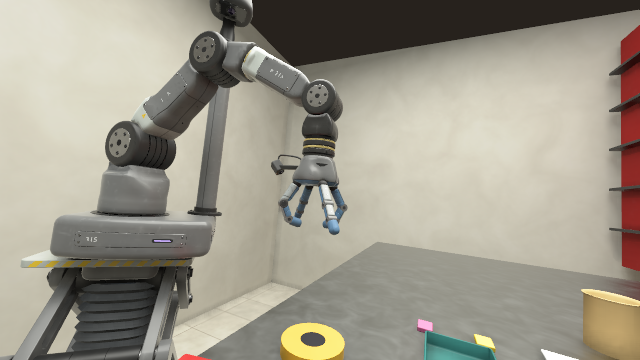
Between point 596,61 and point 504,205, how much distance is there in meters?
1.248

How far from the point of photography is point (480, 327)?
0.519 metres

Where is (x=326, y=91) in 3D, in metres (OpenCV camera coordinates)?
(0.011, -0.151, 0.418)

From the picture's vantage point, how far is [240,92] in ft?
7.203

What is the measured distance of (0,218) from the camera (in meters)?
1.001

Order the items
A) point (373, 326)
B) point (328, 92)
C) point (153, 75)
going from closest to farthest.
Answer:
point (328, 92) < point (373, 326) < point (153, 75)

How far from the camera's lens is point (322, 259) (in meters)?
2.552

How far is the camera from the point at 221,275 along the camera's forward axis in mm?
2097

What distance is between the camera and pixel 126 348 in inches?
18.31

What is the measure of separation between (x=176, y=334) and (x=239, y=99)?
1.858 metres

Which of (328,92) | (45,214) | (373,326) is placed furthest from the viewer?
(45,214)

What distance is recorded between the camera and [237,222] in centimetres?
224.1

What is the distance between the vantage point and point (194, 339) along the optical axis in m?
1.605

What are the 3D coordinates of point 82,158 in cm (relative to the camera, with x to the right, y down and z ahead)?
(-119.2, -10.8, 122.7)

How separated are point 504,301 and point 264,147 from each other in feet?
7.426

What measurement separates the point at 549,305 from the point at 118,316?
3.592ft

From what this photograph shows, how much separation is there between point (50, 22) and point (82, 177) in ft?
2.330

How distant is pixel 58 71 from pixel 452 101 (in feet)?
8.675

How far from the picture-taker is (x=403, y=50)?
2.435m

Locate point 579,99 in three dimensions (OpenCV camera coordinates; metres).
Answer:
(1.962, -0.609, 1.848)

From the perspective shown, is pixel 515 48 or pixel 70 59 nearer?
pixel 70 59

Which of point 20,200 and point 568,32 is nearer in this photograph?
point 20,200

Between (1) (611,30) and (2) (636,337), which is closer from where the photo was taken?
(2) (636,337)
